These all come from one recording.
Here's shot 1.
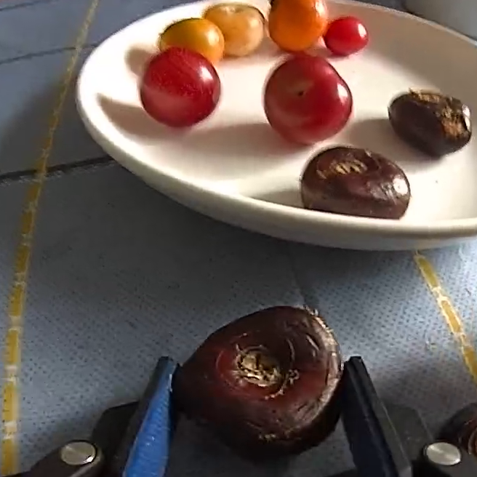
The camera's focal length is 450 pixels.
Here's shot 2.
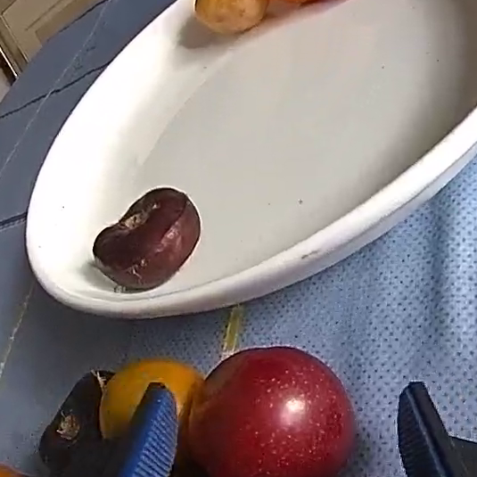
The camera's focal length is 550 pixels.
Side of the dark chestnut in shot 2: left.
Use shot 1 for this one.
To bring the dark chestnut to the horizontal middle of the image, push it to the left.
